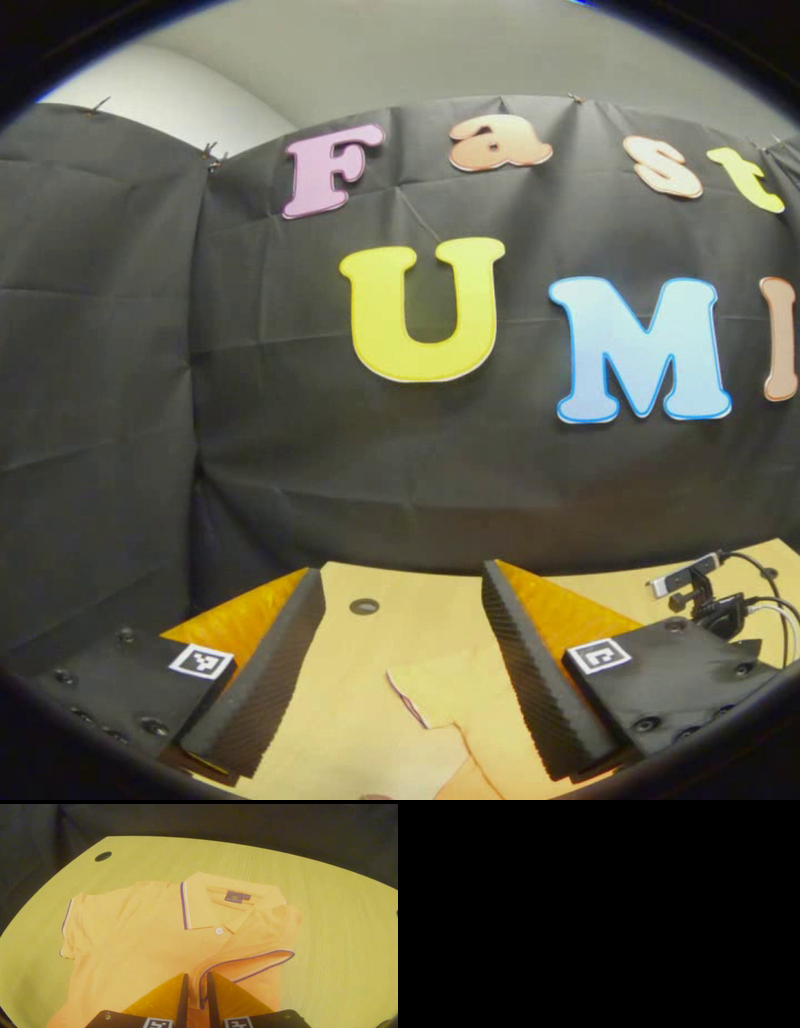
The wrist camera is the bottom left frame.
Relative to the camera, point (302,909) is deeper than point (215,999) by 5.6 in.
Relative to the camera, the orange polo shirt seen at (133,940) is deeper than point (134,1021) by 5.8 in.
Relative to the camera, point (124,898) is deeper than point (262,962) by 3.5 in.
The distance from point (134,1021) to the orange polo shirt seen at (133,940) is 6.2 in.
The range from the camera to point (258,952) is 7.3 in.
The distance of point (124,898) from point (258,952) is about 9.0 in.
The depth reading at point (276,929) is 8.0 in.
